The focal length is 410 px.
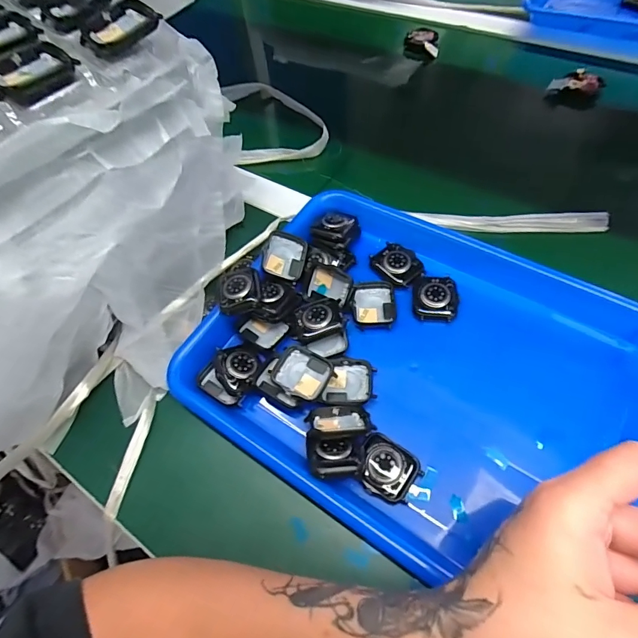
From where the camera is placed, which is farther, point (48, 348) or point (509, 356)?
point (509, 356)

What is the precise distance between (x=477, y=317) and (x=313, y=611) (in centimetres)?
24.7

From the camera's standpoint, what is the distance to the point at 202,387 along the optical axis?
1.093 ft

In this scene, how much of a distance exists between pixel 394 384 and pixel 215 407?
14.0 centimetres

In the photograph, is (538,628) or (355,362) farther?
(355,362)

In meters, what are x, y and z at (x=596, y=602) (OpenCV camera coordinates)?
(0.106, 0.108, 0.156)

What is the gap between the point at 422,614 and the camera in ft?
0.58

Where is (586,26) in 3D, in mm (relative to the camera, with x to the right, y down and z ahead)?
(340, -373, 520)

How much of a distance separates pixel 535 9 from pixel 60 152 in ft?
1.98

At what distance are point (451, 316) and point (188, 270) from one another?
0.816ft

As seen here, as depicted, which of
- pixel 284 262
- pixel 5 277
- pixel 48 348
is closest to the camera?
pixel 5 277

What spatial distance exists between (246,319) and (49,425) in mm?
176

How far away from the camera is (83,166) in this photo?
10.02 inches

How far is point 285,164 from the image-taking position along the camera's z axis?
0.48m

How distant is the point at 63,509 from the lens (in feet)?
2.71

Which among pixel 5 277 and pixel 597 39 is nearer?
pixel 5 277

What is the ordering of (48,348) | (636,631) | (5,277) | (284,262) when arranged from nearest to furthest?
(636,631), (5,277), (48,348), (284,262)

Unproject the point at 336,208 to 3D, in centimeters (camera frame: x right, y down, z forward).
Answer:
(1.7, -10.8, 40.0)

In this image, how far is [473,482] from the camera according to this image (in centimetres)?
28.8

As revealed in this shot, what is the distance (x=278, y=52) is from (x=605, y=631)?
3.227ft

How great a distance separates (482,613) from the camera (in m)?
0.17

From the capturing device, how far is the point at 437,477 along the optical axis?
29.0 centimetres

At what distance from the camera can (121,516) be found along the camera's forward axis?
305 mm
